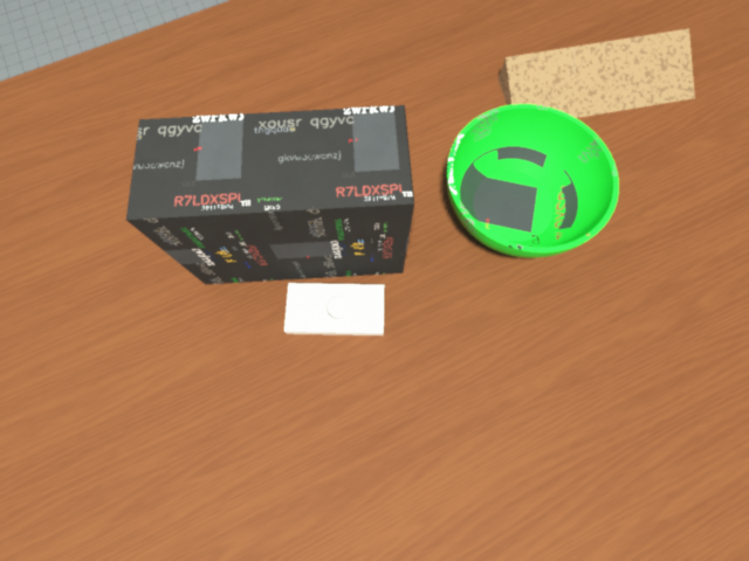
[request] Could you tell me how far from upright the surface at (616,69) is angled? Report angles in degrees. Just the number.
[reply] 65
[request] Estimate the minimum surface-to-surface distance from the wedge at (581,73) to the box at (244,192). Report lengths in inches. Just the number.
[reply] 4
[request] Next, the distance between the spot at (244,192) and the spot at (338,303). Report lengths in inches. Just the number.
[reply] 4
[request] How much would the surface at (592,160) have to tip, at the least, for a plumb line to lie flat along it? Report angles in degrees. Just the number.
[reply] 14
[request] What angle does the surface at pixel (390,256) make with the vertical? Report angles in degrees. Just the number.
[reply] 0
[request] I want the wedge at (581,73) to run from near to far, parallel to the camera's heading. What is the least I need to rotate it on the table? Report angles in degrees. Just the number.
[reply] 81
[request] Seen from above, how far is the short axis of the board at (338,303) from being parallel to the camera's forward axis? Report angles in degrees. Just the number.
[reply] 1
